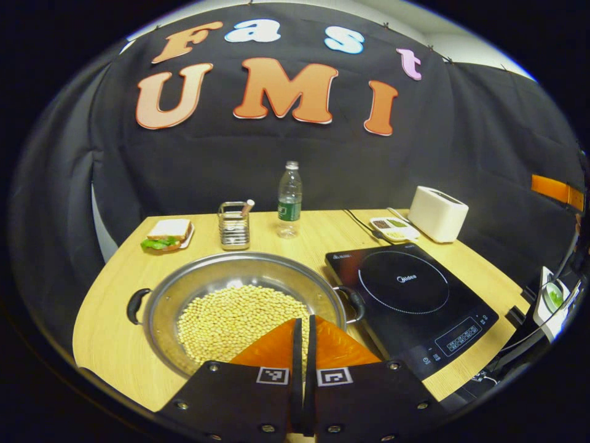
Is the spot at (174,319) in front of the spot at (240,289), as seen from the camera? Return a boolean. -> true
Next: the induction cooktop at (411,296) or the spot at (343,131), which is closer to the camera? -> induction cooktop at (411,296)
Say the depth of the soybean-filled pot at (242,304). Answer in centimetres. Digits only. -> 28.9
